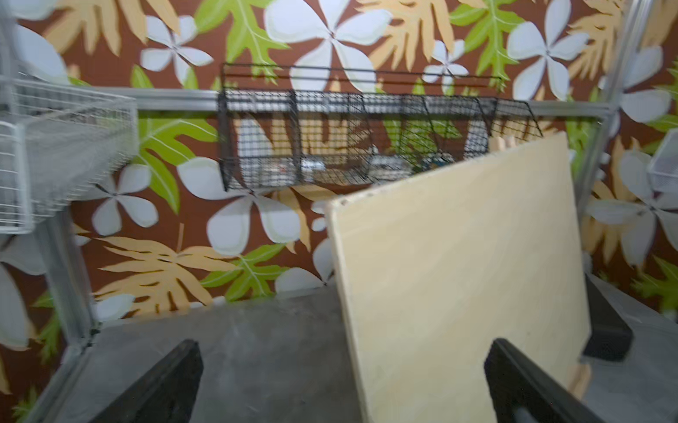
the depth at the spot at <479, 11>?
[A] 55.9 centimeters [B] 34.0 centimeters
[A]
how far away is the spot at <139, 414> from the camera in this shot
[A] 23.1 centimeters [B] 7.1 centimeters [C] 12.8 centimeters
[B]
Relative to the camera, is the spot at <560, 338> nearer than the spot at <59, 236>?
[A] No [B] Yes
[B]
How far away from the viewer does the spot at <125, 359> sit?
[A] 50.2 centimeters [B] 10.9 centimeters [C] 23.4 centimeters
[A]
Estimate, in the real 3D scene, the distance from the spot at <479, 11> to the spot at <125, 359>.
[A] 42.9 centimeters [B] 88.1 centimeters
[B]
Depth of the spot at <564, 223> from the viewer?
[A] 40.3 centimeters [B] 80.3 centimeters
[A]
Can you estimate how far the spot at <139, 414> is from the spot at <564, 223>?
[A] 83.6 centimeters [B] 49.2 centimeters
[B]
Find the depth of the spot at <141, 93>.
[A] 63.7 centimeters [B] 45.3 centimeters
[B]
